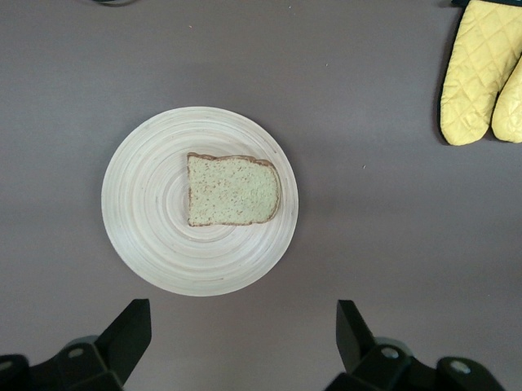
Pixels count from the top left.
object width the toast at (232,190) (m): 0.14
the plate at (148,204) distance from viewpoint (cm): 50
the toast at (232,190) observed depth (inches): 19
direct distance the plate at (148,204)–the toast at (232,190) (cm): 14
